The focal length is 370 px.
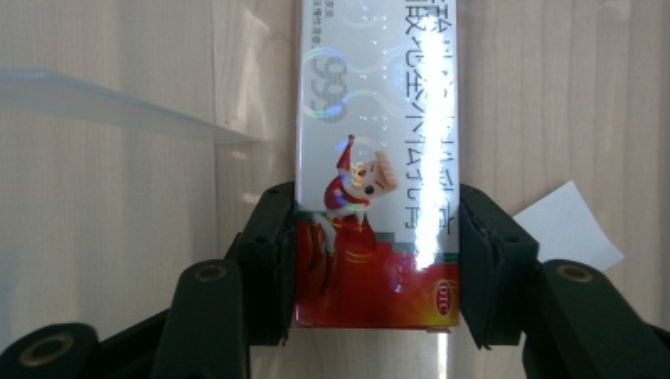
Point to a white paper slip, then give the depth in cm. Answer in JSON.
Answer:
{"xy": [568, 224], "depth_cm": 12.7}

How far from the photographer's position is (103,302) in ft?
0.464

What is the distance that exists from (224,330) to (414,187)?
2.11 inches

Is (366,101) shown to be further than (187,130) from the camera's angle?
No

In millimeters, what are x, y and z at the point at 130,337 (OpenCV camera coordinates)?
(-35, 26, 63)

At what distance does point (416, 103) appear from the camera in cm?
9.0

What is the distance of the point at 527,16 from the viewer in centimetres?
12.5

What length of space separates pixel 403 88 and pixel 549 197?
0.074 metres

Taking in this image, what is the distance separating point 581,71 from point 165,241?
0.532 ft

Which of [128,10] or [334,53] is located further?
[128,10]

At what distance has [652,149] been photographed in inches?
4.94

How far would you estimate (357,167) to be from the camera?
9.0 centimetres

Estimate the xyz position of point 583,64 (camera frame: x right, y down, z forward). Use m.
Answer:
(0.087, -0.043, 0.125)

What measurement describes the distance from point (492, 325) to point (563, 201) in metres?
0.074

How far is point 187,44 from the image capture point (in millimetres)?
133

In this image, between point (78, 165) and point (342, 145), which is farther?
point (78, 165)

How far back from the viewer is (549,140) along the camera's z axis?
0.418ft

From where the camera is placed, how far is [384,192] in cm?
8.9
